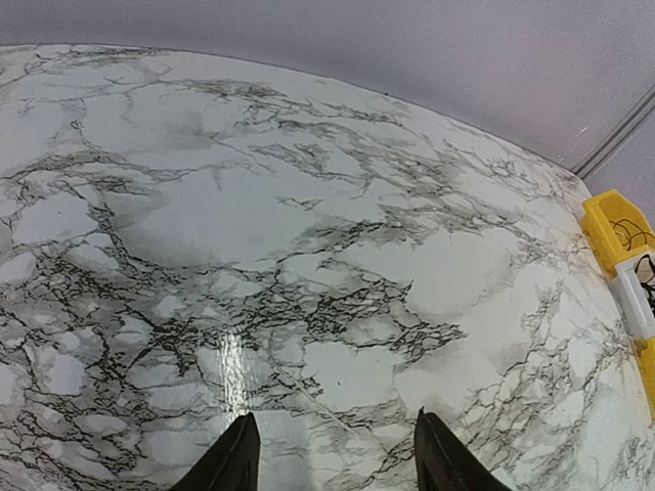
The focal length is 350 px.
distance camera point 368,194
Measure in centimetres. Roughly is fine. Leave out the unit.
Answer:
28
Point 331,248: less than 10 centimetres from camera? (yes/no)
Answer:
no
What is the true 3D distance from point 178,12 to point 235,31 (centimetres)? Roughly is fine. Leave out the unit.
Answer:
7
